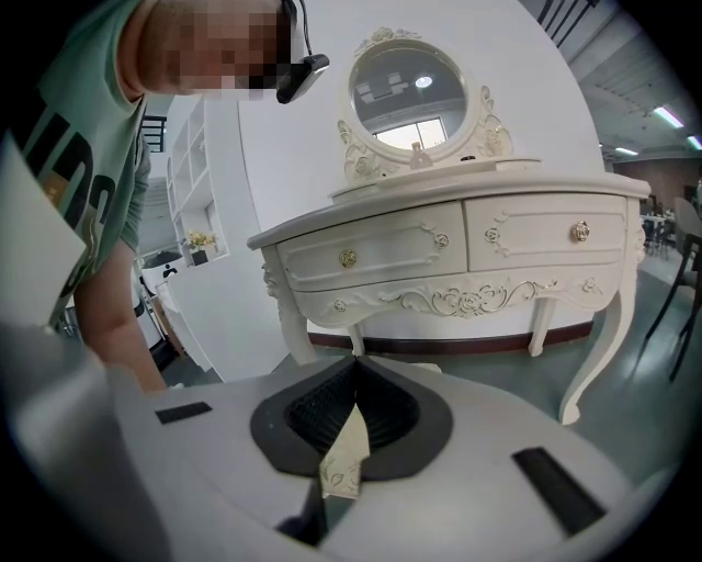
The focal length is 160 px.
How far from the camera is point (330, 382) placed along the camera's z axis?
7.9 centimetres

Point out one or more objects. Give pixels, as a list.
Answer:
- cream patterned scrap (346, 454)

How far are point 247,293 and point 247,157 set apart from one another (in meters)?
0.720

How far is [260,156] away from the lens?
0.552 meters

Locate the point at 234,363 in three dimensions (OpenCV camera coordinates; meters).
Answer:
(-0.706, 0.507, 0.794)

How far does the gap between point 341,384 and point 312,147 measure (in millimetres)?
659

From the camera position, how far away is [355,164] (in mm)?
450

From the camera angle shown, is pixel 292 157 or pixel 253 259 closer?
pixel 292 157

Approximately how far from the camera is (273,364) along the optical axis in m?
1.015

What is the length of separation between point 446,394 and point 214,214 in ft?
3.696

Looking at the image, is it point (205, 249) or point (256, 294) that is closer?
point (205, 249)

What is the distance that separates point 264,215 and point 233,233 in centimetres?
26.2

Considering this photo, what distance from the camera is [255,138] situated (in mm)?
529

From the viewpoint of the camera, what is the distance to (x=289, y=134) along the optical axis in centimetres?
48.1

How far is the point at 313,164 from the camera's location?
1.629 ft

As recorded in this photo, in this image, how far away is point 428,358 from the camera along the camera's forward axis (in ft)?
2.420

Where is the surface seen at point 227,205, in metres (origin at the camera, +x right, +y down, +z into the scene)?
(-0.649, -0.377, 0.696)

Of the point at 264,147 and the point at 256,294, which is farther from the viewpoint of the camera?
the point at 256,294
